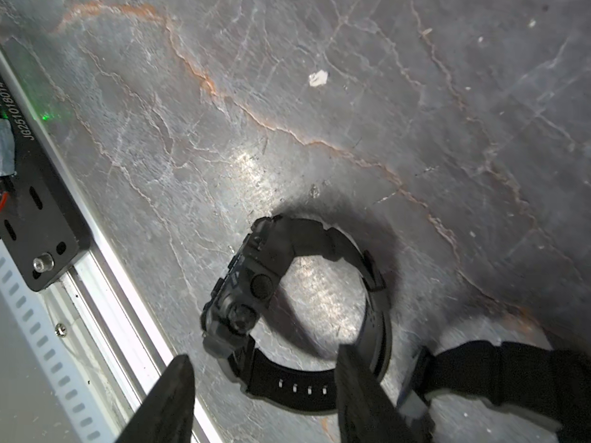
For the fingers to point right at the black round-faced wristwatch, the wrist-cam view says move down.
Relative to the jaws, the side-to-side position of the black round-faced wristwatch is 2.3 cm right.
The black round-faced wristwatch has a depth from the camera of 15.0 cm.
